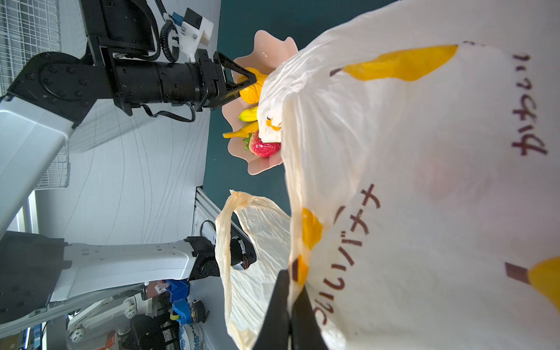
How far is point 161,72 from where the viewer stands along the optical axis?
269mm

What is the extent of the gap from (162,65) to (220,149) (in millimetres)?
375

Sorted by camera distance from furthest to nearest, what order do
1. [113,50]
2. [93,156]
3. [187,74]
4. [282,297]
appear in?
[93,156]
[187,74]
[113,50]
[282,297]

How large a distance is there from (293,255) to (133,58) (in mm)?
318

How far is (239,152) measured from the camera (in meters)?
0.443

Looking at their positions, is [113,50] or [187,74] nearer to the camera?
[113,50]

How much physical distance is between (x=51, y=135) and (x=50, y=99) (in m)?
0.038

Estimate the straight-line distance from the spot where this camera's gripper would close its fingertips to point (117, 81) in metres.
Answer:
0.301

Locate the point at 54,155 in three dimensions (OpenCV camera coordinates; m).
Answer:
(-0.277, -0.021, 0.239)

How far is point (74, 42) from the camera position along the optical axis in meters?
0.455

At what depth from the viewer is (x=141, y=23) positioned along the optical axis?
0.249 m

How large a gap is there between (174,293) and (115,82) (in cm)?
90.3

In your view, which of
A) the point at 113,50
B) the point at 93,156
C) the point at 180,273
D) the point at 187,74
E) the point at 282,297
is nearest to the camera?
the point at 282,297

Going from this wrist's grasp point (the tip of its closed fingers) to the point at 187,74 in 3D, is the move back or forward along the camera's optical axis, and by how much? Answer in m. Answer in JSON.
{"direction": "forward", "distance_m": 0.194}

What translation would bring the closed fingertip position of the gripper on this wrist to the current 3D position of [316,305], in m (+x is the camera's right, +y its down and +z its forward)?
(0.012, 0.009, 0.001)

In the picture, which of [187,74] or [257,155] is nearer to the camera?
[187,74]

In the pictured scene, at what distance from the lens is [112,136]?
555mm

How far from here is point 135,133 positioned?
0.588m

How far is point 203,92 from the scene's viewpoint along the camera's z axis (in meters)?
0.299

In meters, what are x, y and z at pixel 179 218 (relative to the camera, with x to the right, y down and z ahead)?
(-0.413, 0.173, 0.794)

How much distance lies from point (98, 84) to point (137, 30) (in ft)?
0.258

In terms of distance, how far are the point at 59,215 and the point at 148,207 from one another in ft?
0.685

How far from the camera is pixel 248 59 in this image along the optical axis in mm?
420

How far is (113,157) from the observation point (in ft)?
1.888

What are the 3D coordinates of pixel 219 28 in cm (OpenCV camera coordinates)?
(-19.5, -42.3, 61.2)

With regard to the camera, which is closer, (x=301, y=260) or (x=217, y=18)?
(x=301, y=260)

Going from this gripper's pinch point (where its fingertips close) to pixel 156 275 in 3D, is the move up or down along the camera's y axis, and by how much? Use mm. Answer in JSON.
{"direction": "down", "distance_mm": 130}
